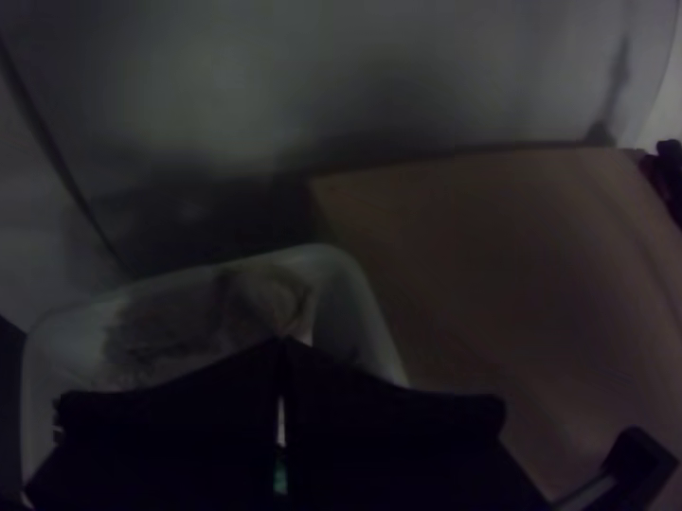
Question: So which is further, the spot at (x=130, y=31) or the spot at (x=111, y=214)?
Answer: The spot at (x=111, y=214).

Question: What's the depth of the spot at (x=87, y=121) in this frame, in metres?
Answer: Approximately 0.355 metres.

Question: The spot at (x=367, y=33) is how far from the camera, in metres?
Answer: Approximately 0.407 metres.

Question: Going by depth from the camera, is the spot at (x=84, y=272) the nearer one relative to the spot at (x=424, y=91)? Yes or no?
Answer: No.

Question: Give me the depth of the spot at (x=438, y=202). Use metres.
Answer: Approximately 0.436 metres.

